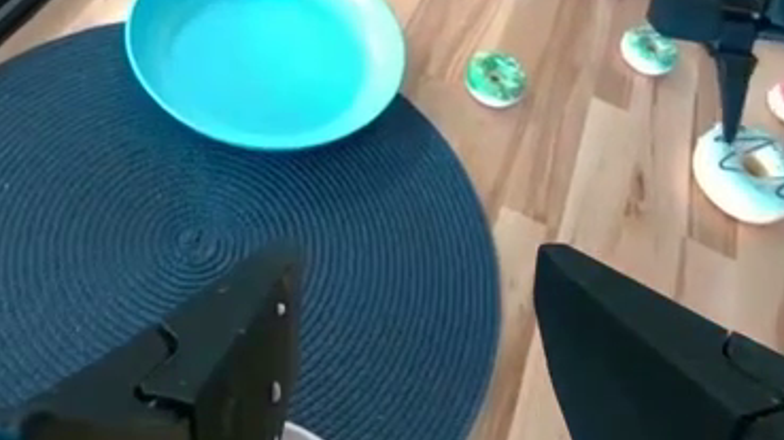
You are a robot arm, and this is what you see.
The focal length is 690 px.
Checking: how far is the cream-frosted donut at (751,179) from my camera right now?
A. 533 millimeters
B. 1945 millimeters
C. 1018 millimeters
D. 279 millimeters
A

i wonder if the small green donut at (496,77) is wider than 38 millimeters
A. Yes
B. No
A

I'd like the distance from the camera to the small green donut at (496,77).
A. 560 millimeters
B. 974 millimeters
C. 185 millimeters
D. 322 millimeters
A

